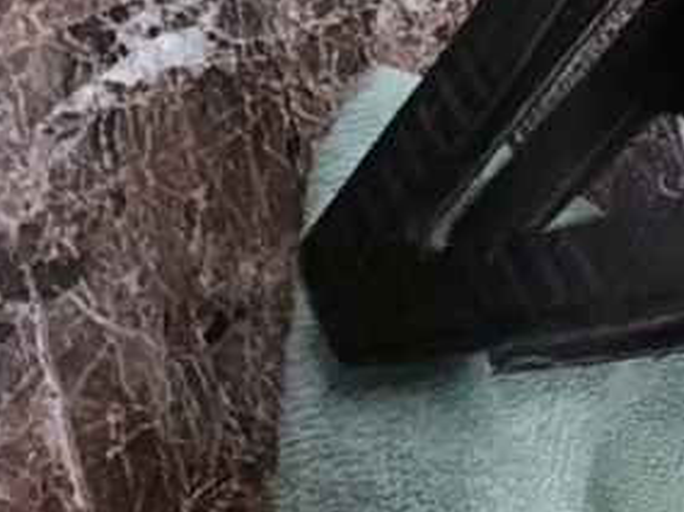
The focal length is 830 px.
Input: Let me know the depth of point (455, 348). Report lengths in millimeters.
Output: 87 mm.
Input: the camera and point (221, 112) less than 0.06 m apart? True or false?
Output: False.
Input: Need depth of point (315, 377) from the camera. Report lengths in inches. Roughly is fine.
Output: 5 in.
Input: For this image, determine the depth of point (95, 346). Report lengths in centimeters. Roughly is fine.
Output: 12 cm.
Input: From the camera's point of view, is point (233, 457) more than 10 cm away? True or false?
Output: True.
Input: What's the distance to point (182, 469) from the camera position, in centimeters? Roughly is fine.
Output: 12 cm.
